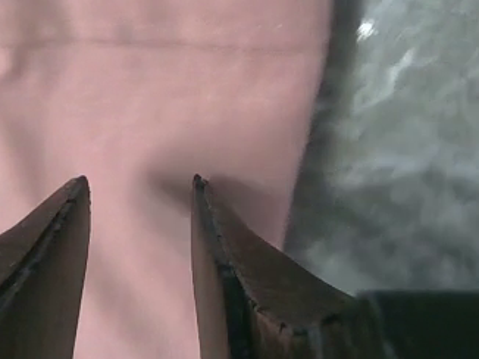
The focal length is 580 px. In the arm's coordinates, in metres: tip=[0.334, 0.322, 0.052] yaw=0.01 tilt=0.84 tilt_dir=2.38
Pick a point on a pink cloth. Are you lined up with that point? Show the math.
Pink cloth: pixel (90, 65)
Spot straight below the gripper: (175, 172)
Gap right in the image ≈ -0.027 m
Gap up in the image ≈ 0.027 m
Image right, in the arm's axes = (cos(yaw), sin(yaw)) = (cos(0.01), sin(0.01)) = (1.000, 0.010)
Image up, in the arm's axes = (-sin(yaw), cos(yaw)) = (-0.010, 1.000)
Move = gap right × image right + gap up × image up = -0.027 × (1.000, 0.010) + 0.027 × (-0.010, 1.000) = (-0.027, 0.027) m
Goal = tip + move = (0.334, 0.322) + (-0.027, 0.027) = (0.307, 0.349) m
Distance to move = √((-0.027)² + 0.027²) = 0.038 m
Lined up (within 0.02 m)? 0.038 ≥ 0.02, so no
